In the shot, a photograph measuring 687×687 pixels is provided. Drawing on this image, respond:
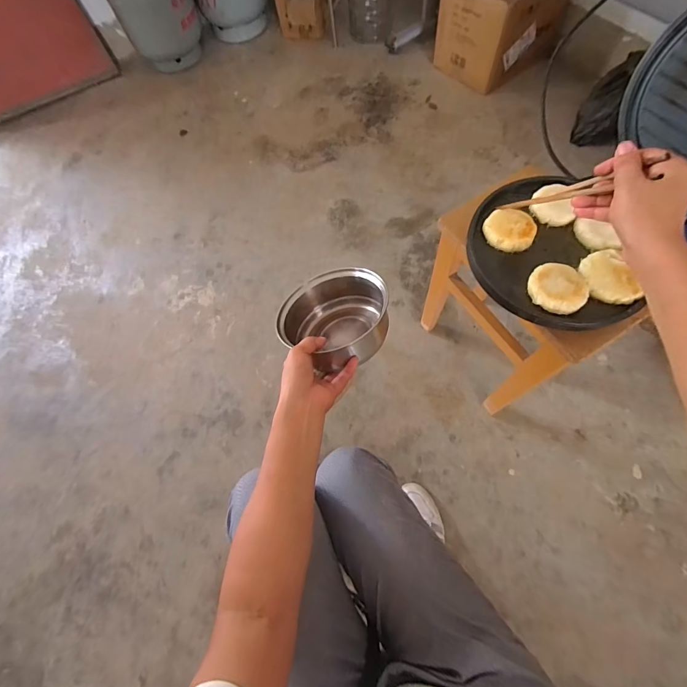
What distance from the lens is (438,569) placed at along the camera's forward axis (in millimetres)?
461

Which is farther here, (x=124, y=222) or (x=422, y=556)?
(x=124, y=222)

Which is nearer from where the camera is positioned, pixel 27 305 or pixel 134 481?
pixel 134 481

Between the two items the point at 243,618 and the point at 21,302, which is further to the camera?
the point at 21,302

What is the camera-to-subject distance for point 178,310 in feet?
3.54

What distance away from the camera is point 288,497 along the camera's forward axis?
38.6 cm

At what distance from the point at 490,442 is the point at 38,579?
1.06 m

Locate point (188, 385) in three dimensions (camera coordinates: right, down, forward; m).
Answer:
(-0.422, 0.112, 0.989)

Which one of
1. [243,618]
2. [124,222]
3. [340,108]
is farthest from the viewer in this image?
[340,108]

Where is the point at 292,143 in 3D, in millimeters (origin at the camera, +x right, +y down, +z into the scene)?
(-193, -757, 1338)

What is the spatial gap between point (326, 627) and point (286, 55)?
76.42 inches

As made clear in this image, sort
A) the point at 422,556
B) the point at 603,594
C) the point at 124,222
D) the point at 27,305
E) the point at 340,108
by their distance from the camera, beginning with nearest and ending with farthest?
1. the point at 422,556
2. the point at 603,594
3. the point at 27,305
4. the point at 124,222
5. the point at 340,108

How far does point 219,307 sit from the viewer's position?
107.7 cm

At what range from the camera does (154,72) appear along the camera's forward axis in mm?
1578

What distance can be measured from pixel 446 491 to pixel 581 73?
5.196ft

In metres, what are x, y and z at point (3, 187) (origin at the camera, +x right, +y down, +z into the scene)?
(-1.339, -0.616, 1.377)

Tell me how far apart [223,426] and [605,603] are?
894 mm

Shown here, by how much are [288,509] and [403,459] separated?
549 millimetres

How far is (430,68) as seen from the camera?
4.610 feet

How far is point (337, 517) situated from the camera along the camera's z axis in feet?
1.62

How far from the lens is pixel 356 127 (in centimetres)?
132.6

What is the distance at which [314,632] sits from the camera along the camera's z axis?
42.2 centimetres

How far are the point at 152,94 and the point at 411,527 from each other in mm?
1941
